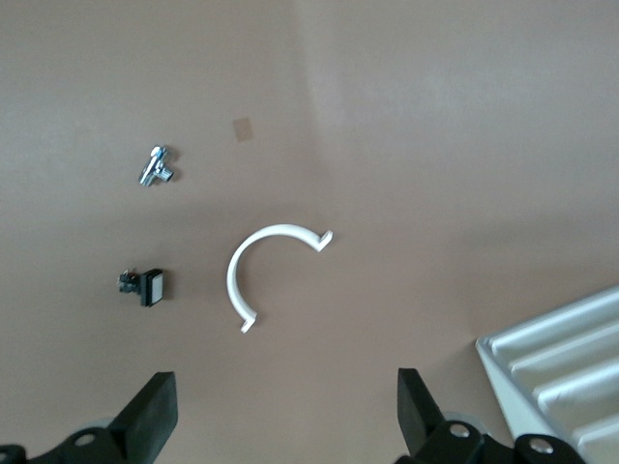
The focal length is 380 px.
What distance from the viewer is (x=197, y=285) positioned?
0.577m

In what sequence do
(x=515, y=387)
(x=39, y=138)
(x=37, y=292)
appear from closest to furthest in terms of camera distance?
(x=515, y=387) < (x=39, y=138) < (x=37, y=292)

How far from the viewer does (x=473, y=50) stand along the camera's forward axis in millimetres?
501

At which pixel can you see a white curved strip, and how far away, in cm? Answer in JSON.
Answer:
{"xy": [232, 280], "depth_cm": 55.7}

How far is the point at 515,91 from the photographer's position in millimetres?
511

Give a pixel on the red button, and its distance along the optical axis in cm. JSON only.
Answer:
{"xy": [146, 286], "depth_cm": 54.6}

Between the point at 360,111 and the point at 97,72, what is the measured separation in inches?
14.35

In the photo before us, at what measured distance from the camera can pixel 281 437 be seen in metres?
0.637

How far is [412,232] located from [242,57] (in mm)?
344

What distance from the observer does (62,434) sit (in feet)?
2.085

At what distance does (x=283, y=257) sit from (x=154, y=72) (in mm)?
315

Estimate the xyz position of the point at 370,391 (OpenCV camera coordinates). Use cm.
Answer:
(9.6, 25.6, 61.6)

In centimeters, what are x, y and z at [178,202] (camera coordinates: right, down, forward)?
(-19.7, -4.9, 54.9)

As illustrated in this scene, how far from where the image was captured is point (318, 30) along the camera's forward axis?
497 mm

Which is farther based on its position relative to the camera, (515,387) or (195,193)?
(195,193)

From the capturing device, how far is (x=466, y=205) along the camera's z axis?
1.796ft

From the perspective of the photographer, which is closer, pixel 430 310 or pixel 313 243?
pixel 313 243

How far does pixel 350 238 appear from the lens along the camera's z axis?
0.560 metres

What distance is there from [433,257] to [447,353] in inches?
6.45
